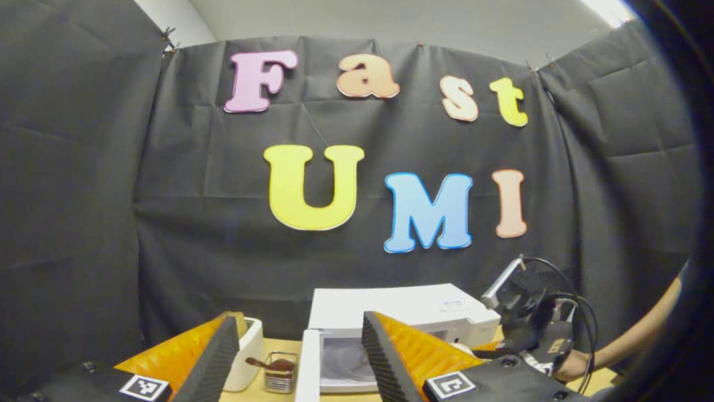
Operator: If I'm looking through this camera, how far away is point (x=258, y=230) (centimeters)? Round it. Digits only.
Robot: 83
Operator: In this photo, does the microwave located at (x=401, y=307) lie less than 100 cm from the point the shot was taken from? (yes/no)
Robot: Yes.
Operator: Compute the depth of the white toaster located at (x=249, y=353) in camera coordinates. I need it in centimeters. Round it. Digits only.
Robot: 52
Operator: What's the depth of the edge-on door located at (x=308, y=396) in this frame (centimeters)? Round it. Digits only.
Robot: 26
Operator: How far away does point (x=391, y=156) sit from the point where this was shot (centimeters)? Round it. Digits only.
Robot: 98
